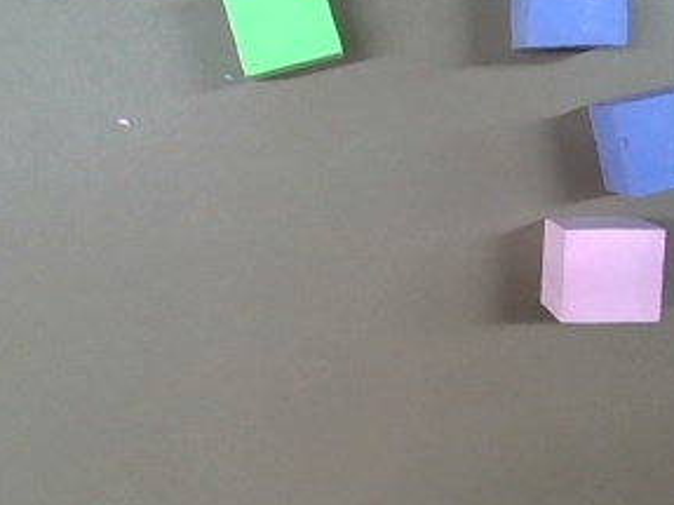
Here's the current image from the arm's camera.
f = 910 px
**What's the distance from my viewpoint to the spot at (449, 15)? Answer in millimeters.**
Roughly 598 mm.

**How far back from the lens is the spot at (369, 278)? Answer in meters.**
About 0.625 m from the camera.

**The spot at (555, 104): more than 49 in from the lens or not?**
no

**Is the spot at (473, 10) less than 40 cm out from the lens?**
no

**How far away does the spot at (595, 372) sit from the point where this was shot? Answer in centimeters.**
63.5 cm.

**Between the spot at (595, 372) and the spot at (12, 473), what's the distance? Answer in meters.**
The distance is about 0.417 m.

